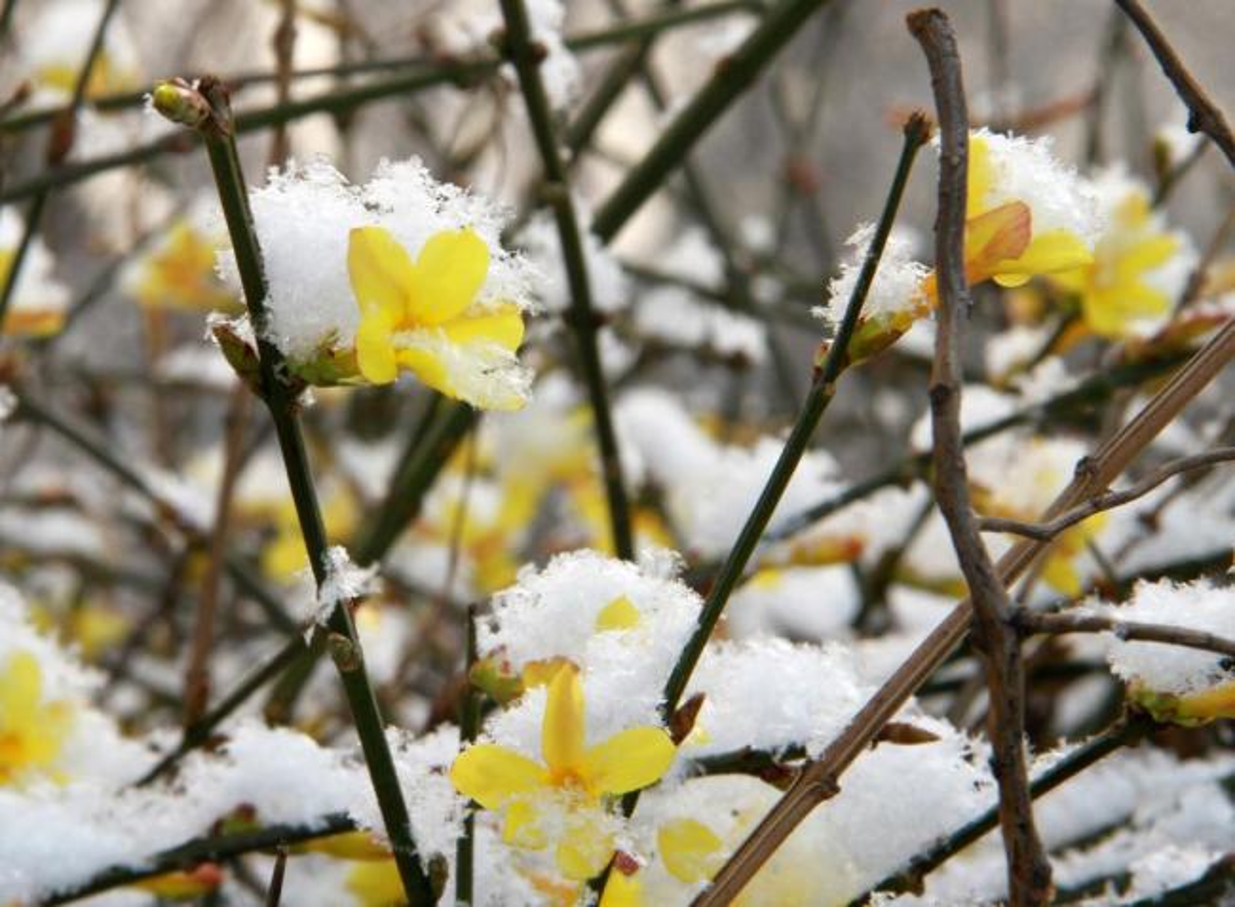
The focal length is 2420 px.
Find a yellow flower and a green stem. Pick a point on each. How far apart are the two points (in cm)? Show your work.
Yellow flower: at (563, 780), depth: about 25.6 cm
Green stem: at (798, 430), depth: about 25.2 cm
Gap in the image plane: about 4.4 cm
Depth gap = 25.6 - 25.2 = 0.4 cm
Straight-line distance = sqrt(gap in the image plane^2 + depth gap^2) = sqrt(4.4^2 + 0.4^2) = 4.4 cm
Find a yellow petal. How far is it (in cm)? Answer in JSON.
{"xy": [563, 725], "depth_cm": 25.2}
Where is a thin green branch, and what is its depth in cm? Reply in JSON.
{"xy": [297, 466], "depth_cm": 24.2}
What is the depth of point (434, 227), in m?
0.258
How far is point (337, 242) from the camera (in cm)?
25.3
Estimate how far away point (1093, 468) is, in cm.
26.2
